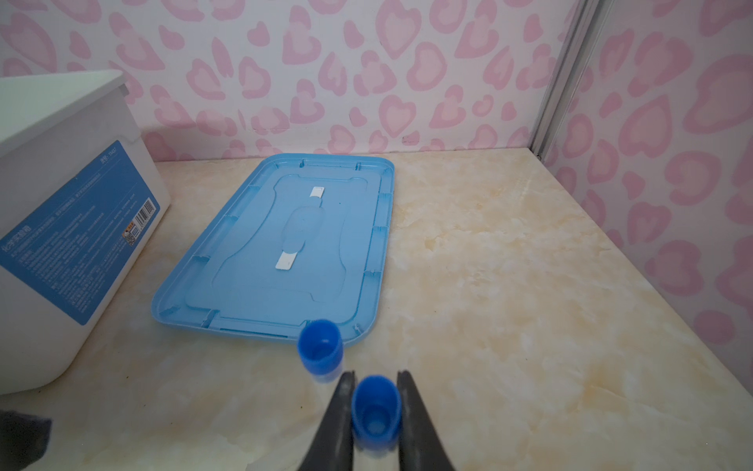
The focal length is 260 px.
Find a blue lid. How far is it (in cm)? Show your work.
Location: (283, 263)
Edge pixels: (202, 233), (385, 256)
Apparent size = √((385 − 202)² + (256 − 233)²) = 184 px
Real size ≈ 24.9 cm
Depth = focal length × real size ÷ apparent size = 260 × 24.9 ÷ 184 = 35.2 cm
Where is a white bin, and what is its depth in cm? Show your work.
Location: (84, 198)
Edge pixels: (84, 72), (84, 340)
Apparent size = 340 − 72 = 268 px
Real size ≈ 29.9 cm
Depth = focal length × real size ÷ apparent size = 260 × 29.9 ÷ 268 = 29.0 cm
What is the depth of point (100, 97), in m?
0.293
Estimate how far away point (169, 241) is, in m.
0.368
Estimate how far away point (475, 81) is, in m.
0.485
